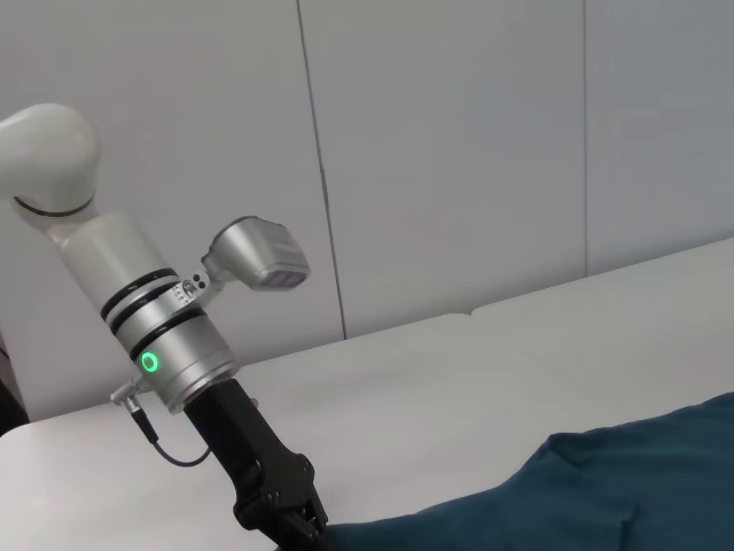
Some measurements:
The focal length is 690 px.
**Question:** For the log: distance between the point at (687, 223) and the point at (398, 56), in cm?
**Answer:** Roughly 52.7 cm in a straight line.

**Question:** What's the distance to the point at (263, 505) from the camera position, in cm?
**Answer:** Somewhere near 46.1 cm.

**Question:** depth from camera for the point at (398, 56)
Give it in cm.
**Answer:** 81.2 cm from the camera.

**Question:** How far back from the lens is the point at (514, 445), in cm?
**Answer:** Close to 64.5 cm.

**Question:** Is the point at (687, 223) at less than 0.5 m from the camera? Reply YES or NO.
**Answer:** NO

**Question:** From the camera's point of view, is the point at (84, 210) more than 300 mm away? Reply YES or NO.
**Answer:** YES

